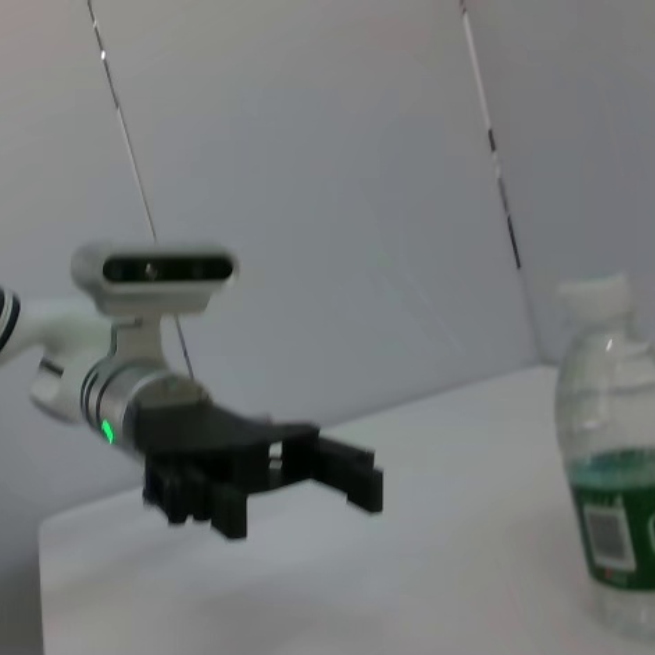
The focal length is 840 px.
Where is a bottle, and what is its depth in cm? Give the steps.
Position in the image: (619, 473)
Edge pixels: (609, 276), (609, 627)
Apparent size = 627 - 276 = 351 px
Real size ~ 17.5 cm
Distance from the camera = focal length * real size / apparent size = 840 * 17.5 / 351 = 41.9 cm
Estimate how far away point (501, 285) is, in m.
0.977
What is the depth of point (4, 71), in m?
0.840
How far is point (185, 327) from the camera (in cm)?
90.3
